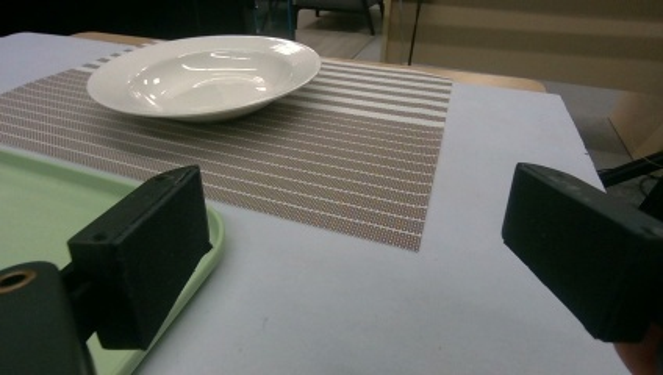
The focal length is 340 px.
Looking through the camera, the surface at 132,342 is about 6.7 centimeters away.
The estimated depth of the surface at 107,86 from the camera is 29.9 centimeters.
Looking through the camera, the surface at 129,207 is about 7.2 centimeters away.
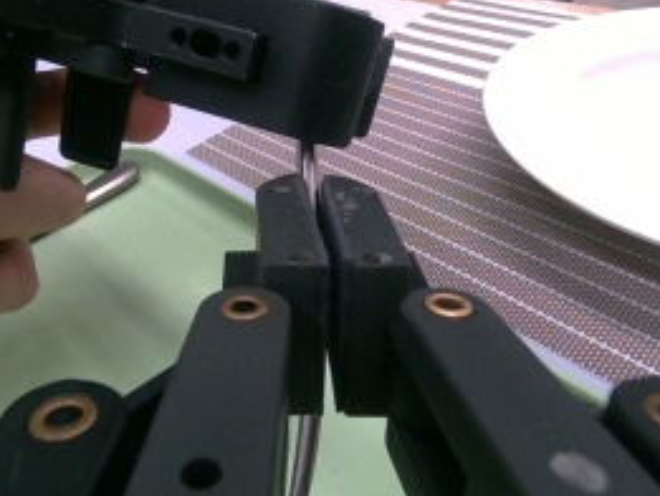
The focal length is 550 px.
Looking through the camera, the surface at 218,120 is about 33.3 centimeters away.
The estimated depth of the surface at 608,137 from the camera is 27.6 centimeters.
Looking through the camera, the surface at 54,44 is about 8.8 centimeters away.
